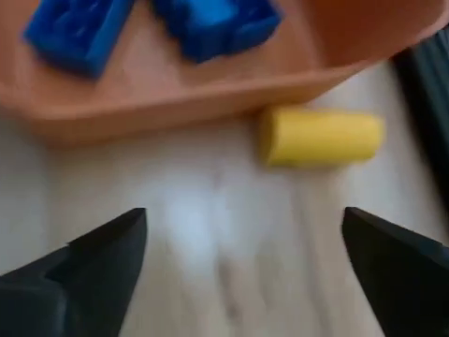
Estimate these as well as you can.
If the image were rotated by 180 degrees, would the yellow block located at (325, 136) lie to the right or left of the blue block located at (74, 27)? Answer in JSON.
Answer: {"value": "left"}
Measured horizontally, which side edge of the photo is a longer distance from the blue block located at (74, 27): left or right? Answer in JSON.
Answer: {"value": "right"}
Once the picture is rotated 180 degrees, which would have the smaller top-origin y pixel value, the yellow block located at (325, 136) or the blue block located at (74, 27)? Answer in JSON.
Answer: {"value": "the yellow block"}
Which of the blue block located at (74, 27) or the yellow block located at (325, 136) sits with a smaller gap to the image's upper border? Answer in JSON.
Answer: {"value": "the blue block"}
